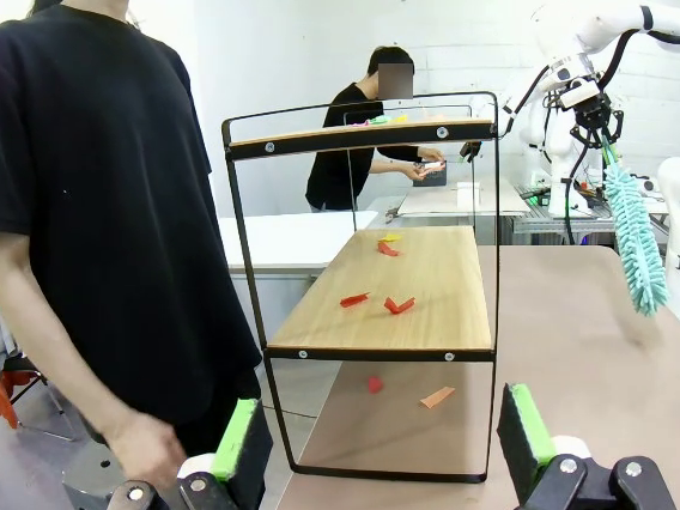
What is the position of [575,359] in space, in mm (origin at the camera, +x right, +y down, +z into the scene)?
(346, 150, 558)

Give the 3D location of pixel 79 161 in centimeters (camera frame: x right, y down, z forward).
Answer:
(-29.5, -11.1, 42.3)

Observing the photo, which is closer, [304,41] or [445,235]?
[445,235]

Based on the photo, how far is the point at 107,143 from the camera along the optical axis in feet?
1.46

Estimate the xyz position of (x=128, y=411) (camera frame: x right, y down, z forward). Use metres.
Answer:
(-0.263, 0.187, 0.466)

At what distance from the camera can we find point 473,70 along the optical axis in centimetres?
310.8

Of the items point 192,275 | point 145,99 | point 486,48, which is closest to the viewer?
point 145,99

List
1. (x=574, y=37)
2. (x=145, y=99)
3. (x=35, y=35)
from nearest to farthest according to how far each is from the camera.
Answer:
(x=35, y=35) < (x=145, y=99) < (x=574, y=37)

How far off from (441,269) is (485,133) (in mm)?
255

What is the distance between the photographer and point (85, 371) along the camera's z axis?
1.412 feet

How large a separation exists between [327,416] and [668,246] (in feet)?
2.94

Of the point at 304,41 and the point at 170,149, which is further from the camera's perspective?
the point at 304,41

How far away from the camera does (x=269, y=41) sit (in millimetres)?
2603

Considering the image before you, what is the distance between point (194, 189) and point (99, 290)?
0.685ft

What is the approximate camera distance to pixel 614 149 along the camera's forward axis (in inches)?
27.35

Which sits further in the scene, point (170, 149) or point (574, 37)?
point (574, 37)

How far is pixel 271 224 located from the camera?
5.349ft

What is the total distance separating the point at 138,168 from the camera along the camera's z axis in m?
0.49

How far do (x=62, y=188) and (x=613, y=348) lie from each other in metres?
0.78

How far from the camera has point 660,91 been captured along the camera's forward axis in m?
2.77

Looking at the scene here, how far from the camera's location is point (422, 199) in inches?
85.03

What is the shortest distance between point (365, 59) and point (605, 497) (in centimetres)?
358.5

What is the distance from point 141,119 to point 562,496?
576 mm
